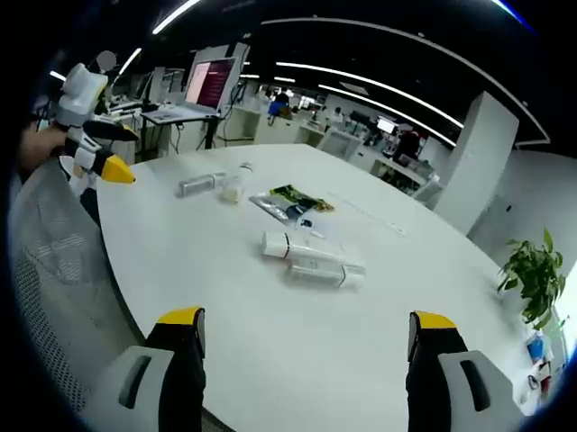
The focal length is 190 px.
1. What's the camera's distance to the spot at (141, 199)?
(A) 29.4 centimetres (B) 52.6 centimetres
A
2. Which of these two is further from the camera: the spot at (149, 282), the spot at (342, 208)?
(A) the spot at (149, 282) (B) the spot at (342, 208)
B
3. Compared with the spot at (420, 130), is the spot at (237, 370) closer to the camera?
(A) Yes (B) No
A
4. In terms of distance to the camera, which is greater: the spot at (267, 253) or the spot at (306, 312)?
(A) the spot at (306, 312) (B) the spot at (267, 253)
B
5. How much is the distance from the spot at (149, 282) to the spot at (267, 253)?
(A) 8.5 centimetres (B) 17.8 centimetres
B
